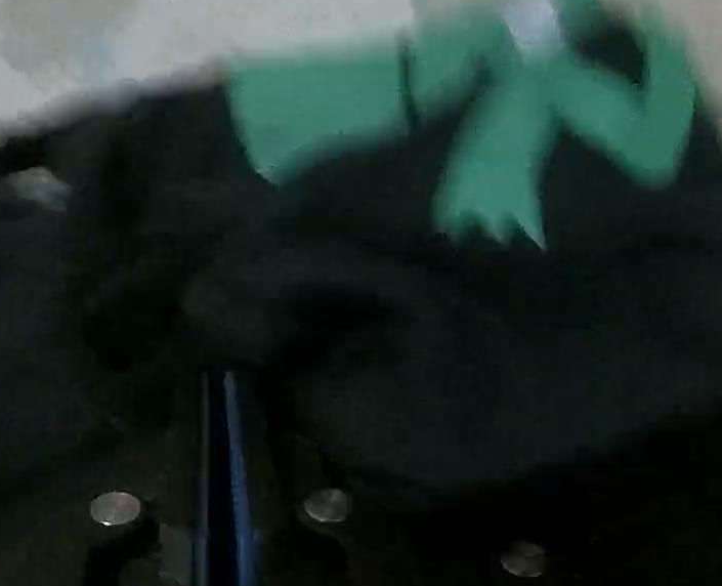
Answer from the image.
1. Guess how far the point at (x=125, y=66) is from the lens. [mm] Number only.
171
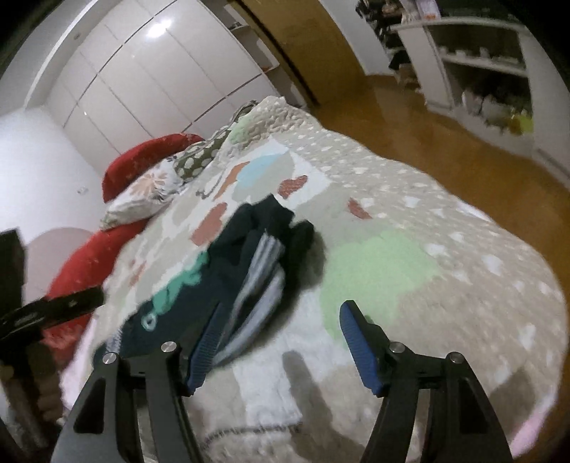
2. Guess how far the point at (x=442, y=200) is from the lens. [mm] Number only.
154
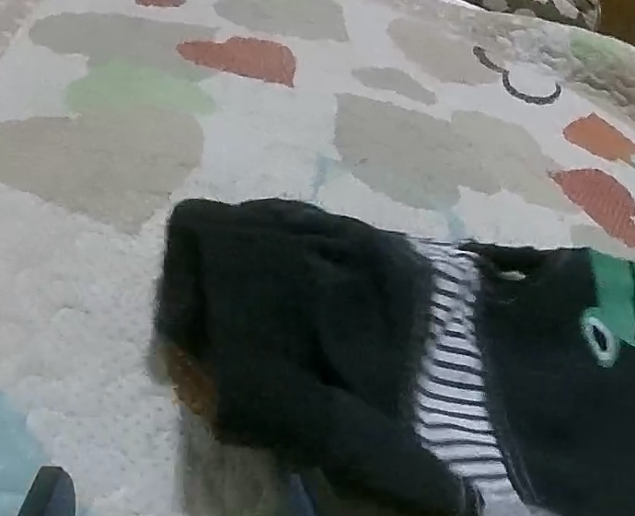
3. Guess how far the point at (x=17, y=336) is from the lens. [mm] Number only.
185
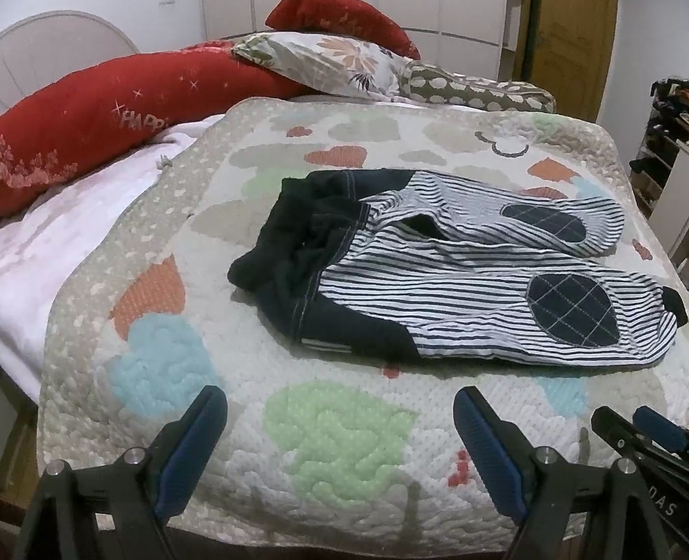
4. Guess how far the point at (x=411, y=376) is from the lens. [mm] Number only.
194
